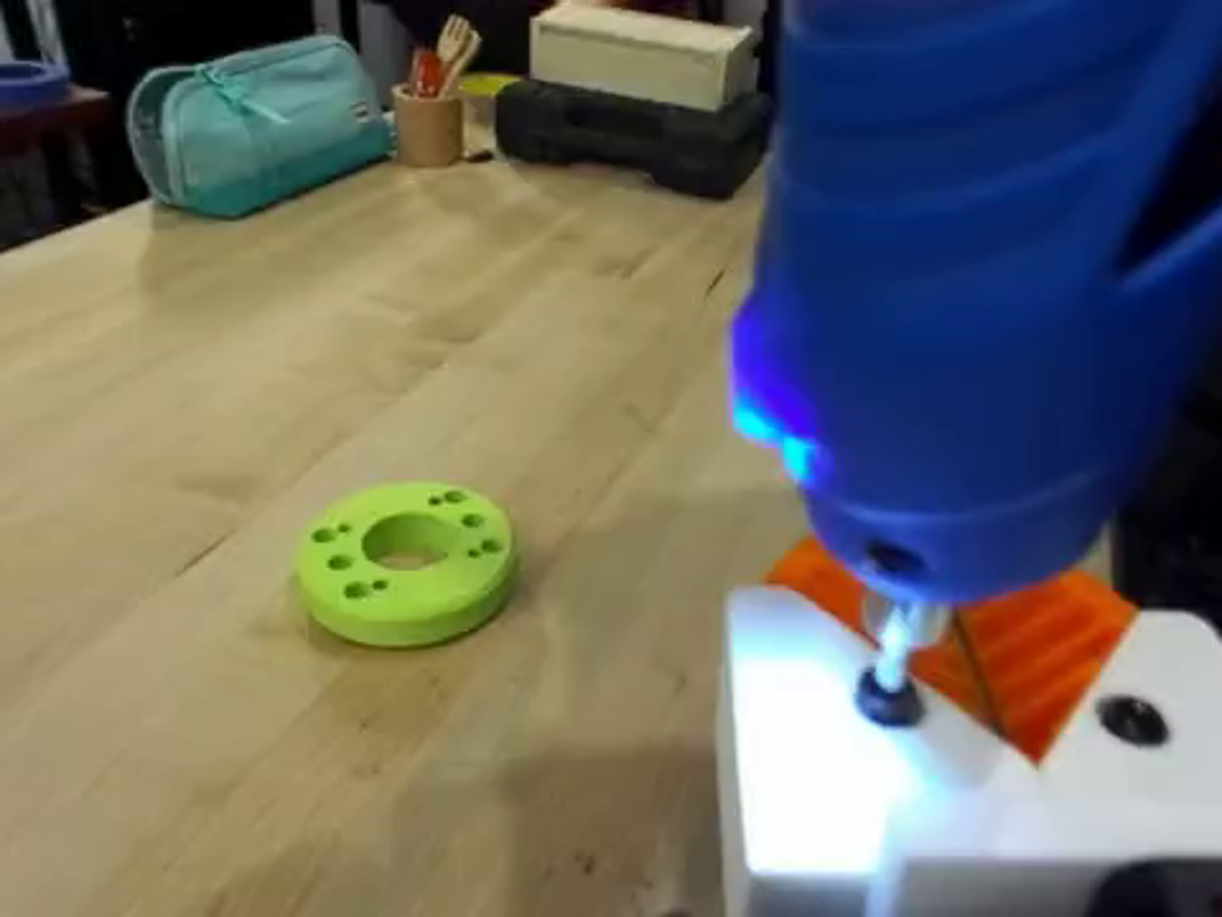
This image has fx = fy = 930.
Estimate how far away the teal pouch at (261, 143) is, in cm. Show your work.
Real size ≈ 11.0 cm
Edge pixels: (243, 54), (274, 201)
Size in the image = √((274 - 243)² + (201 - 54)²) = 150 px
Distance from the camera = focal length × real size / size in the image = 930 × 11.0 / 150 = 68.2 cm
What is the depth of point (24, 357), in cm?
50.9
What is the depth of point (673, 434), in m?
0.514
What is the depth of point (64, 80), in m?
1.228
